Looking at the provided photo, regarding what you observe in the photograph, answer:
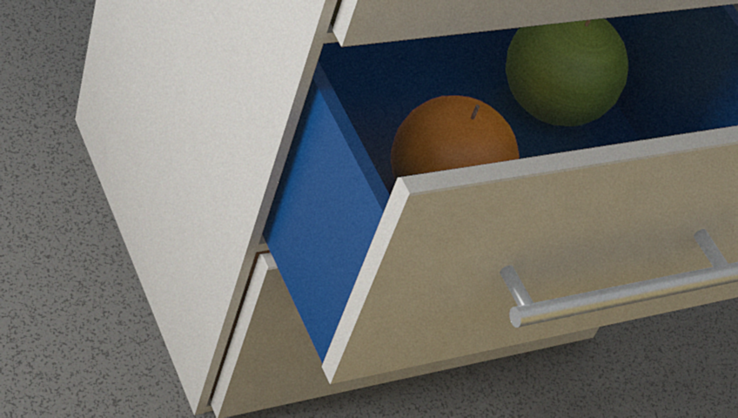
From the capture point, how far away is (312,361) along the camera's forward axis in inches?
40.40

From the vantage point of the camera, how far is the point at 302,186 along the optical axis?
2.836 feet

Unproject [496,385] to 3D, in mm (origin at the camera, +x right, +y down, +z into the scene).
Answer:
(90, 125, 1124)

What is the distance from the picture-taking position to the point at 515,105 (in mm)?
1053

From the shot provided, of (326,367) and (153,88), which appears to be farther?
(153,88)

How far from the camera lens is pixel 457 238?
799 mm

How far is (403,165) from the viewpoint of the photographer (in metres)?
0.93

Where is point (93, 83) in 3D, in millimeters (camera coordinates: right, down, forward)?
(-197, -90, 1134)

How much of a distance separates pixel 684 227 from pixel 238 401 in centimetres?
31.8

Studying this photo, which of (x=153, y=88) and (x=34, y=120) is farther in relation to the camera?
(x=34, y=120)

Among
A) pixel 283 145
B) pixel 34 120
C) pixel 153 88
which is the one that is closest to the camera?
pixel 283 145

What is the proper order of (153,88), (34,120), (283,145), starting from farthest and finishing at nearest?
(34,120), (153,88), (283,145)

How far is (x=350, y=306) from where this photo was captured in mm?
827

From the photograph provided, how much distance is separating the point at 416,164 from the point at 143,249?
252 millimetres

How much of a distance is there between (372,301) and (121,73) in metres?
0.34

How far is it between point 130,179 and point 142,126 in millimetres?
53

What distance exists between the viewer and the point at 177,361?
41.64 inches

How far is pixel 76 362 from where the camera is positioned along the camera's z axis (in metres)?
1.04

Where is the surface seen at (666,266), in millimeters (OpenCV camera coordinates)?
(172, 33, 917)

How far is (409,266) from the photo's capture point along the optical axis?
2.630ft

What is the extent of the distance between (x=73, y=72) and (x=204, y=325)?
1.014 feet

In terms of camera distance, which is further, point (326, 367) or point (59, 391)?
point (59, 391)

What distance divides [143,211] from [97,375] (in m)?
0.12
